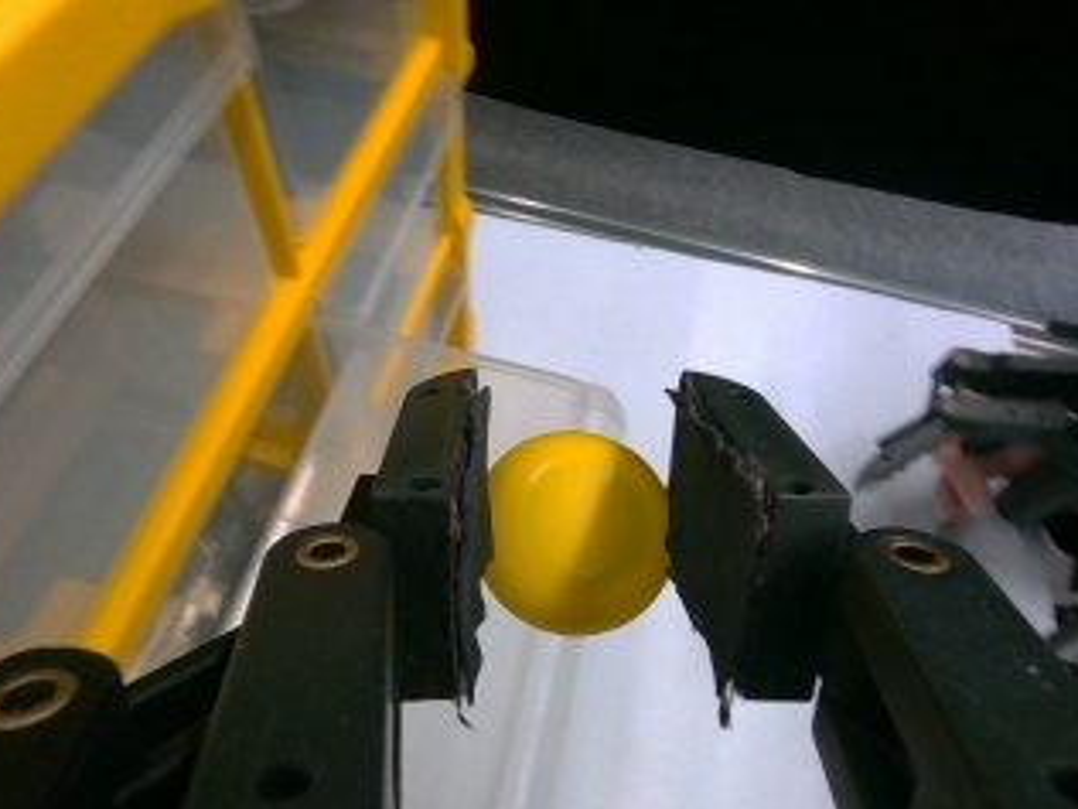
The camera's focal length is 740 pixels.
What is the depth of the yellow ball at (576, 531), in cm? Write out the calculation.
True size ≈ 2.6 cm
Endpoints: (576, 435), (576, 633)
Size in the image = 633 - 435 = 198 px
Depth = focal length · true size / size in the image = 740 · 2.6 / 198 = 9.7 cm
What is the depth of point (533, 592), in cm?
9.6
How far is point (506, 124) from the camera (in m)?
1.411
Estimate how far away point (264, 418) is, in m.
0.205
